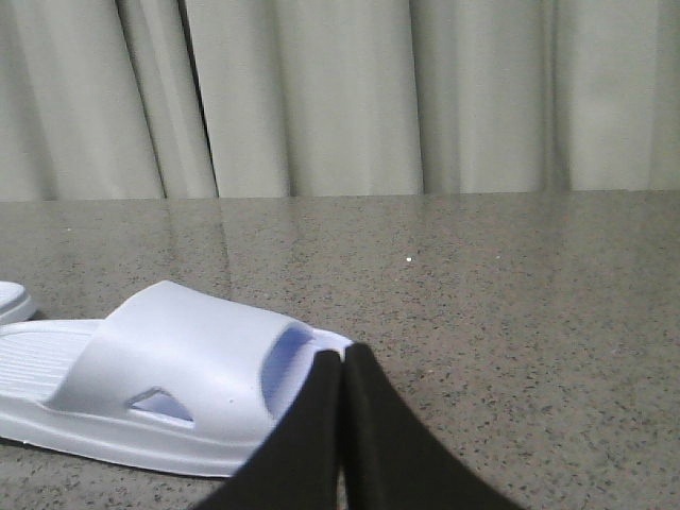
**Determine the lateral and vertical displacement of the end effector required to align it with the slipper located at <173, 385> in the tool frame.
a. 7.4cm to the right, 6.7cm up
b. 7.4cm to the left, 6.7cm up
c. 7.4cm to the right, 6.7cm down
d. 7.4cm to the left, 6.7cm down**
d

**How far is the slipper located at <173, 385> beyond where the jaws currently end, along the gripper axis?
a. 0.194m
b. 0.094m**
b

